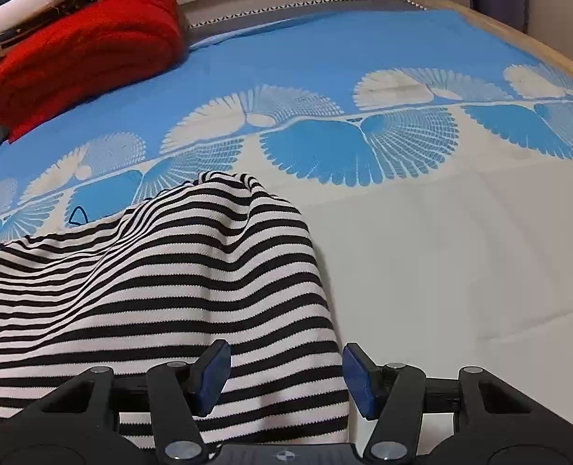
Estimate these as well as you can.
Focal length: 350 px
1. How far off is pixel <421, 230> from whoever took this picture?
300 mm
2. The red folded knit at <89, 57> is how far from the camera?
690 mm
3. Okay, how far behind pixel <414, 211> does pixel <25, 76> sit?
337 mm
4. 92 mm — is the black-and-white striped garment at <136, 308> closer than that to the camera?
no
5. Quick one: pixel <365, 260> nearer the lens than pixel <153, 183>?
yes
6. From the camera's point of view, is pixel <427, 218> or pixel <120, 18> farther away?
pixel <120, 18>
